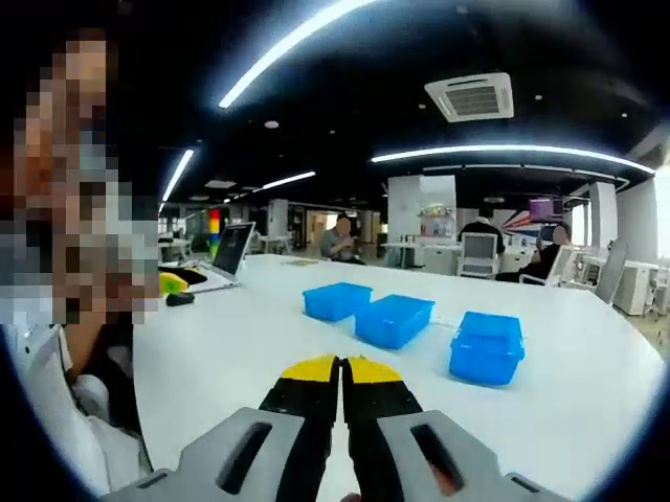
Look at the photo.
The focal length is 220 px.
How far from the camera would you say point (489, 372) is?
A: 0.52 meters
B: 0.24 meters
B
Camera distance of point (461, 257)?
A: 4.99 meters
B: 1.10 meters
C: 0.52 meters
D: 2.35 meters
D
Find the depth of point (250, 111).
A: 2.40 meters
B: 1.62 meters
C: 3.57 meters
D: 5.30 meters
A
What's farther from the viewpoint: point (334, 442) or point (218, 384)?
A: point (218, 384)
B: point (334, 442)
A
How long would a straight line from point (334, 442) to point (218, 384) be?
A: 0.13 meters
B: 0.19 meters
B
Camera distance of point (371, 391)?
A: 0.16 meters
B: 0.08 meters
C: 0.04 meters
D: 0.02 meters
B
